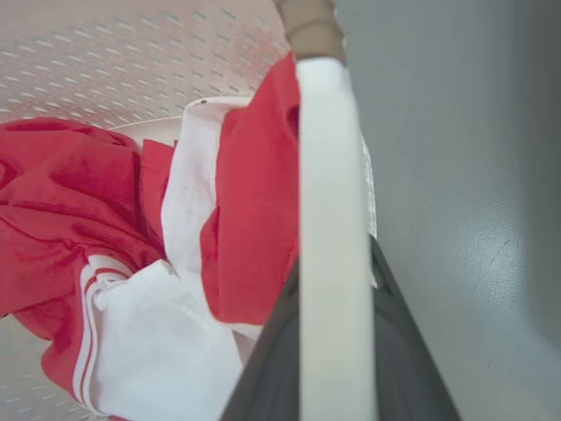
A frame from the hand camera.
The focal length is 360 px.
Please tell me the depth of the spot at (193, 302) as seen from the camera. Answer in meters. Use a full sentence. Measured from the camera, the spot at (193, 302) is 0.167m away.
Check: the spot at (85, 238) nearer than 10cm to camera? No.
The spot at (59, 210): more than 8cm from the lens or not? Yes.
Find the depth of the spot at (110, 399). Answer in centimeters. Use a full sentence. The spot at (110, 399) lies at roughly 18.3cm from the camera.
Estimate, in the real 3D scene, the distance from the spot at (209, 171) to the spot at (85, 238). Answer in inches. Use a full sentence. The vector from the spot at (209, 171) to the spot at (85, 238) has a length of 2.7in.
